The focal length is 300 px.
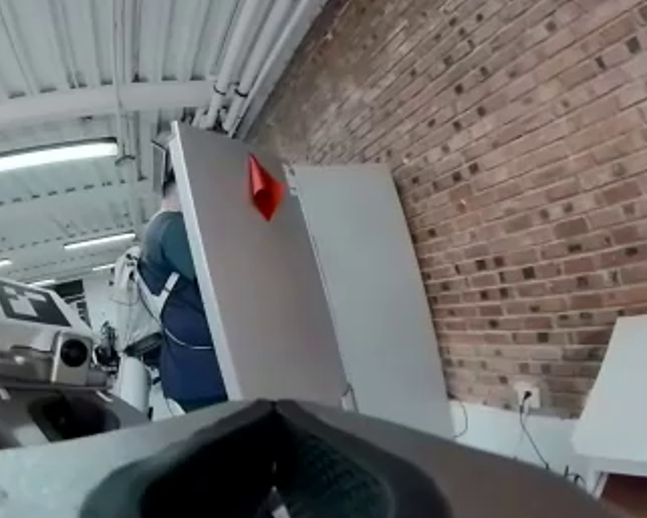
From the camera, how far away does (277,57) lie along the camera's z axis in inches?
68.97

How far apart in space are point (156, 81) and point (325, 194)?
204.2 centimetres

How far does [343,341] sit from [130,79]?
8.026 feet

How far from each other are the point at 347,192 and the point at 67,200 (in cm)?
414.6

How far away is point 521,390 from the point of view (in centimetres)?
109.7

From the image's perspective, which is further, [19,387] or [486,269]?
[486,269]

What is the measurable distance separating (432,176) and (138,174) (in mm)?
3700

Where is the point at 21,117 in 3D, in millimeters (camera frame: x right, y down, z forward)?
(-2219, -1067, 1472)

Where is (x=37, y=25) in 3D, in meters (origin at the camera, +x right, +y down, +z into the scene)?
(-1.651, -1.420, 1.038)

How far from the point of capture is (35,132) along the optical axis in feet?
6.340

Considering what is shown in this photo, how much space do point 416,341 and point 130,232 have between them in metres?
5.318

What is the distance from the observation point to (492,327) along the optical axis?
117.2 cm

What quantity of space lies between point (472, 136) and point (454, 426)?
4.223 feet

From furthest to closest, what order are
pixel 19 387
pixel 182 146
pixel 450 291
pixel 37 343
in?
pixel 450 291, pixel 182 146, pixel 37 343, pixel 19 387

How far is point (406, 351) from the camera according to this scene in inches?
48.87

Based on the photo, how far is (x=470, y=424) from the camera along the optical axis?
1.287m

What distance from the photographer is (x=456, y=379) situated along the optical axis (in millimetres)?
1361

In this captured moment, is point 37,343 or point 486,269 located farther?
point 486,269

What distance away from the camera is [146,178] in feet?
11.903

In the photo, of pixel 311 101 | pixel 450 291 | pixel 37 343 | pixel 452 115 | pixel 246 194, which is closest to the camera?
pixel 37 343

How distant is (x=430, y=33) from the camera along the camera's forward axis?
1071 millimetres

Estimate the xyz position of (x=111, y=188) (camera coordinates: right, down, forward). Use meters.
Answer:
(-2.837, -0.959, 3.445)

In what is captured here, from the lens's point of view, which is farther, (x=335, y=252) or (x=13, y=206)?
(x=13, y=206)
